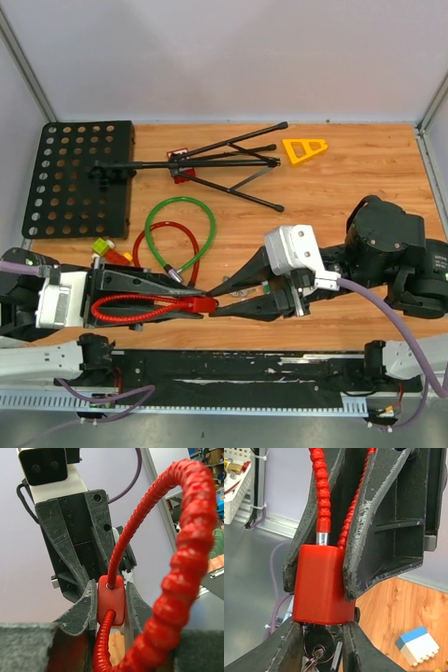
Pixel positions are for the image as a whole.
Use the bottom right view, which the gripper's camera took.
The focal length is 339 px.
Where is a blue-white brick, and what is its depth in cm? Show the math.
Pixel: (417, 645)
Opposite edges: (403, 655), (431, 635)
Size in the image = √((431 - 403)² + (655 - 635)²) = 34 px
Real size ≈ 7.2 cm
Distance from the camera = focal length × real size / size in the image = 339 × 7.2 / 34 = 71.8 cm
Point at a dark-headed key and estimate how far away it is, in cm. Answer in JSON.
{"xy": [317, 640], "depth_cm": 13.9}
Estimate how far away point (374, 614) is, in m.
0.75
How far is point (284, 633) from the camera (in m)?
0.12
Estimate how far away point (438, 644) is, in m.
0.73
